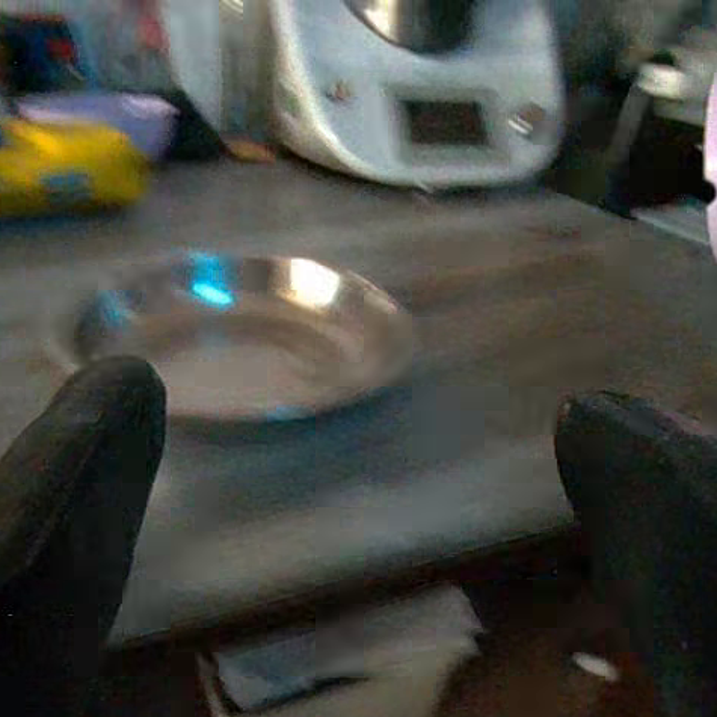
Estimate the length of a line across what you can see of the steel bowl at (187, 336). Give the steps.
Physical span ~ 15.0 cm
Edge pixels: (61, 331), (411, 345)
Span in the image = sqrt((411 - 61)**2 + (345 - 331)**2) = 350 px
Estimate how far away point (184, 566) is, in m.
0.191
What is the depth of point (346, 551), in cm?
19.9
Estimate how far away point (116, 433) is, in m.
0.078
